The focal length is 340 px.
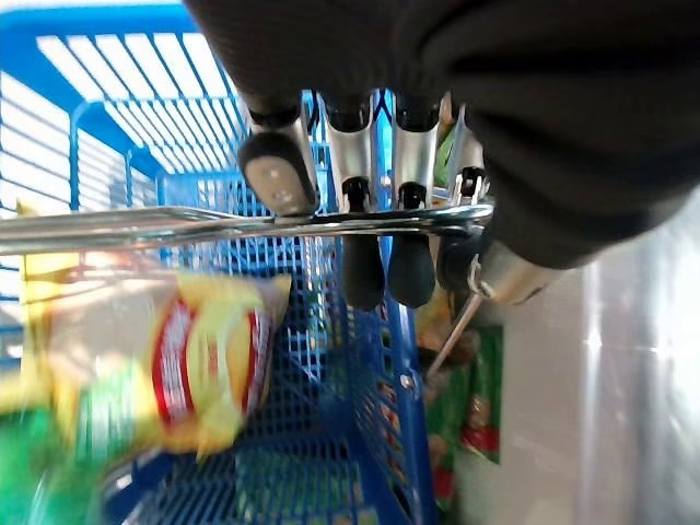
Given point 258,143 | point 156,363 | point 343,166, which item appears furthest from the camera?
point 156,363

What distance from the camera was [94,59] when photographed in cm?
22.1

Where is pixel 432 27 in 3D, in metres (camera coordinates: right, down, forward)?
(0.011, -0.038, 0.051)

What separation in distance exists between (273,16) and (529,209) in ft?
0.18

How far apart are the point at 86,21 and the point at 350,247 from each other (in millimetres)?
214

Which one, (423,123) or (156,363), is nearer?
(423,123)

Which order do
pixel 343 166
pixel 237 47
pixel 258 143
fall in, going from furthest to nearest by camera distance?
pixel 343 166 > pixel 258 143 > pixel 237 47

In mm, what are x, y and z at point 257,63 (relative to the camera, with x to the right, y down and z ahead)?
(-18, -40, 63)

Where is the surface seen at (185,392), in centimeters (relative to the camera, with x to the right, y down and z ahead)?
(-11.6, 7.4, 23.2)

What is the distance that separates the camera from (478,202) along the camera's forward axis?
0.12 m

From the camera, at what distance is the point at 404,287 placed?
0.12 m

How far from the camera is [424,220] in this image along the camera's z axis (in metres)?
0.12

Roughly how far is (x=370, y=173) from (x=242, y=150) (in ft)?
0.17

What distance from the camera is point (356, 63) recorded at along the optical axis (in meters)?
0.06

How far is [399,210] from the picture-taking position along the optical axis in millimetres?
123

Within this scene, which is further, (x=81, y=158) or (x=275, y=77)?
(x=81, y=158)

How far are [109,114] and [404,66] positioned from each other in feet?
1.04

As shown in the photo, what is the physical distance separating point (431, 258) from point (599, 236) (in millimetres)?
64

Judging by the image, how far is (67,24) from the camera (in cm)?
19.2

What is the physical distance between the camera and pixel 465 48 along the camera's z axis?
0.05 meters

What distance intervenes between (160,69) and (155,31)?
0.04 metres

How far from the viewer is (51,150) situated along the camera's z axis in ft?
0.83
